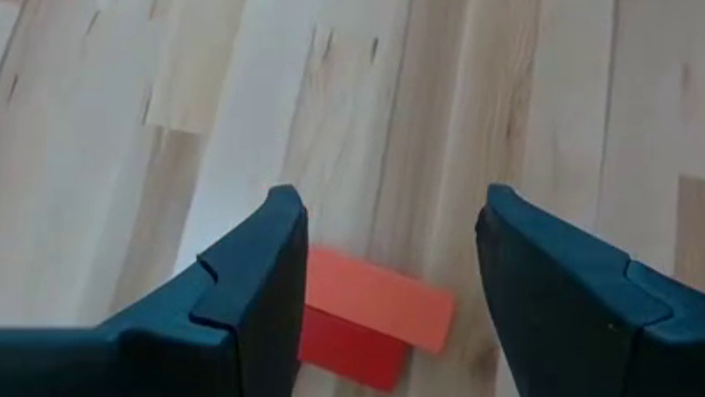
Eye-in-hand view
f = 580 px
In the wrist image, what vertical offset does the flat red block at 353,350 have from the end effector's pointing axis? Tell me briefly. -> 5.7 in down in the wrist view.
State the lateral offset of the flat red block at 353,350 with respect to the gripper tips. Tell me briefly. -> Close to 0.1 in to the left.
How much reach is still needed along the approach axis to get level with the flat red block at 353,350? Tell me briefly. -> The flat red block at 353,350: 4.9 in.
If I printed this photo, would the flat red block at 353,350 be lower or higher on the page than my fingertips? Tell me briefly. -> The flat red block at 353,350 is lower in the photo.
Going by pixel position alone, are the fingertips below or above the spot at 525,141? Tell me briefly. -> The fingertips appear below the spot at 525,141 in the picture.
